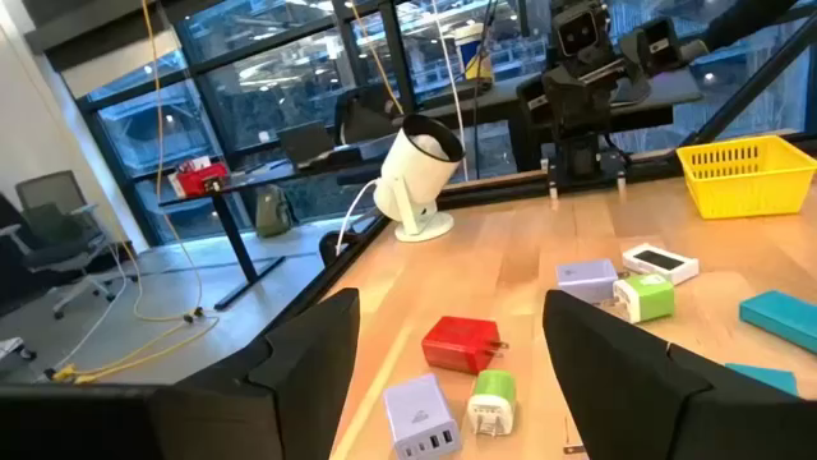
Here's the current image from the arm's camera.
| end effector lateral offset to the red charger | 32 millimetres right. |
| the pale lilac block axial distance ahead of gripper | 132 millimetres. |
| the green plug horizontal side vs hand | Right. |
